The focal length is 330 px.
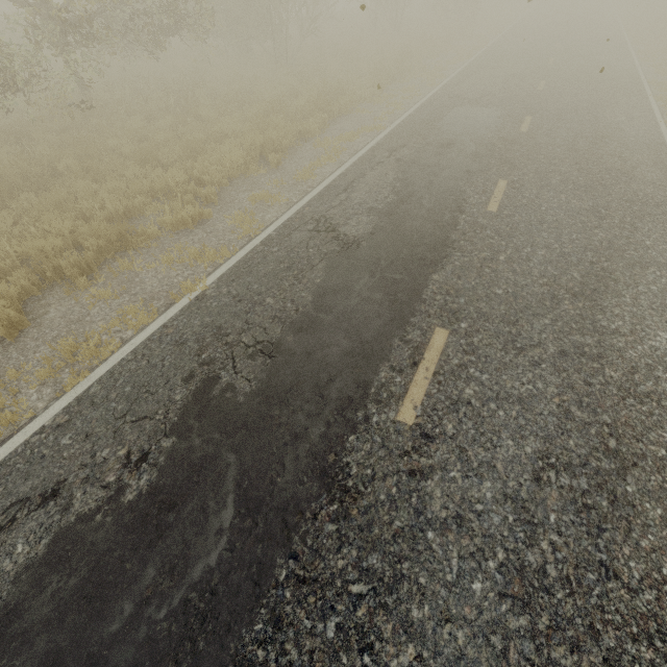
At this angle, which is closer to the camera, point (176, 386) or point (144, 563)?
point (144, 563)

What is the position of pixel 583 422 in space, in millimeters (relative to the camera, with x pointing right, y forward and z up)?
(2644, 3533, -944)

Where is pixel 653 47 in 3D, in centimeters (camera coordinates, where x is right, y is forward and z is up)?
(1812, 1886, 1618)

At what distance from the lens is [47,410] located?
3.85m

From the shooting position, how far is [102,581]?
268cm

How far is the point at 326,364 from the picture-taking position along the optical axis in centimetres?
407

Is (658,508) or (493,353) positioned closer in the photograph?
(658,508)

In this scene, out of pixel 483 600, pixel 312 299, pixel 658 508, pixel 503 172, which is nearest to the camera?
pixel 483 600

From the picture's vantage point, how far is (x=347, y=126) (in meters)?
10.8

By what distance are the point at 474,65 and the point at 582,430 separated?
62.1 ft

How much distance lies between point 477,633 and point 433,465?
1.21m

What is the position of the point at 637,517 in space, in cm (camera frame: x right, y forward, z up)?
(268, 295, -163)

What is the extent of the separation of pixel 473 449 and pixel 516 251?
375 centimetres

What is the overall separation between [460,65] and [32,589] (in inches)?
884

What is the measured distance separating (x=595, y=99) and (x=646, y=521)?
1441 centimetres

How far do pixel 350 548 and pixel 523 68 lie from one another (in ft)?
65.5

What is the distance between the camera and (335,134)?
1028cm

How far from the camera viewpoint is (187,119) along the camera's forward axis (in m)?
11.0

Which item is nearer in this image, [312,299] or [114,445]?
[114,445]

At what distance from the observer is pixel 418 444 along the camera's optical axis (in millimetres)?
3371

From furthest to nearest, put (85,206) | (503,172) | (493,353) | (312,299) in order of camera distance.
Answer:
(503,172), (85,206), (312,299), (493,353)

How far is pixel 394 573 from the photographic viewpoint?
8.74 ft

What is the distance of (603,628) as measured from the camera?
2453 mm
